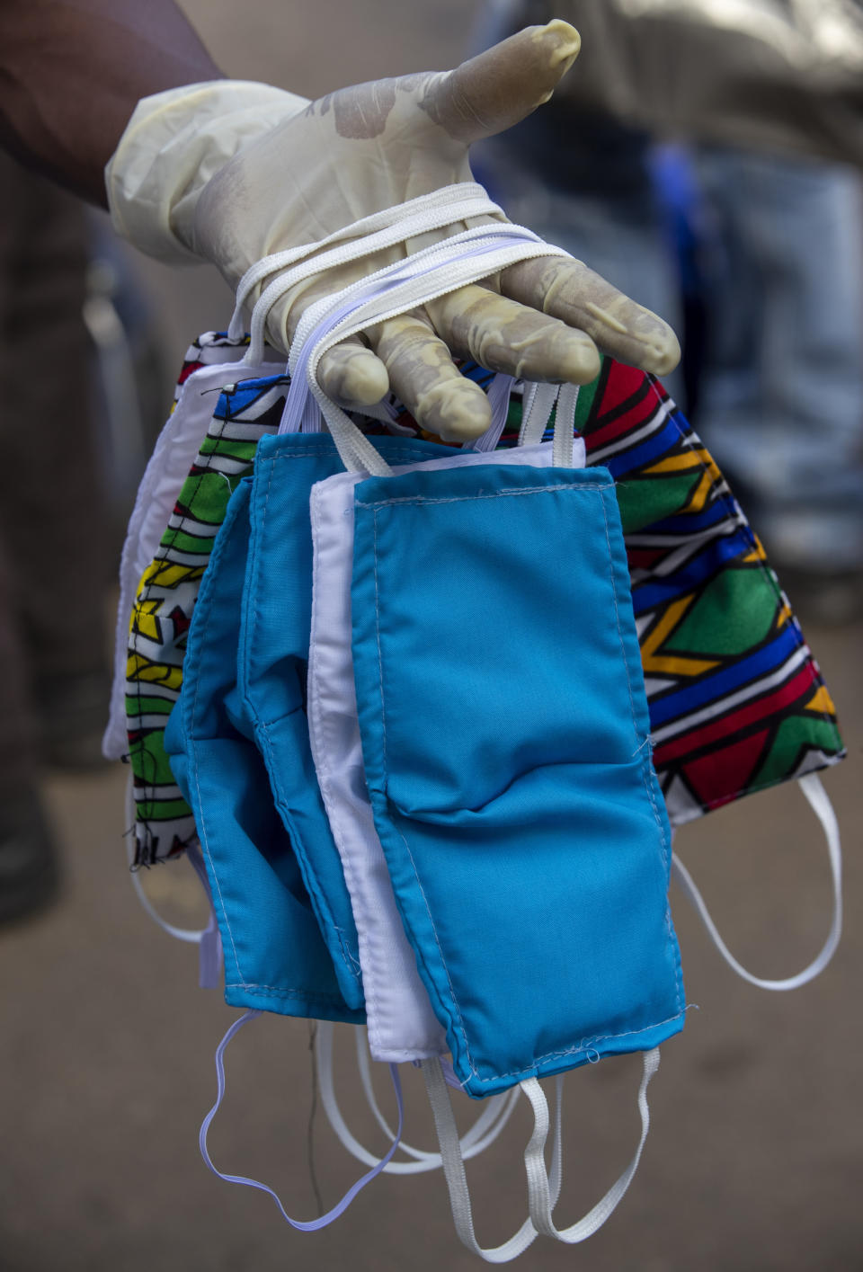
- Please verify whether the lens is less than 40 centimetres from the blue fabric face mask at (444, 766).
- No.
- please estimate depth for the surgical glove at (367, 172)
- 60.5 centimetres.
- Tell me the distance from the camera to the bundle of cloth masks.
- 56.9 centimetres.
- The surface at (292, 589) from the face mask at (452, 794), distance?
- 8.6 centimetres.
